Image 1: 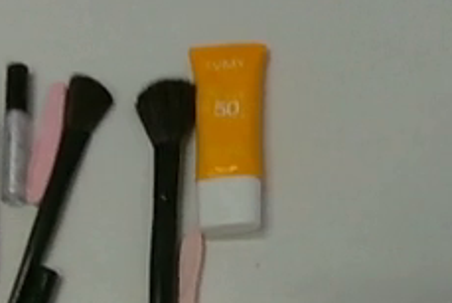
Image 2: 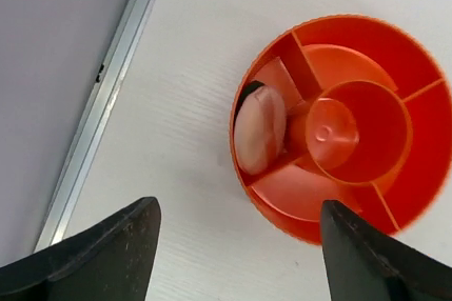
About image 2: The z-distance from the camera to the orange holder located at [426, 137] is 284 millimetres.
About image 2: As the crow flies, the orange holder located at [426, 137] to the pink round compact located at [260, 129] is 116 millimetres.
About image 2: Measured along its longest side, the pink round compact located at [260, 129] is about 59 millimetres.
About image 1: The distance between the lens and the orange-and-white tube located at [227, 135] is 419 millimetres.
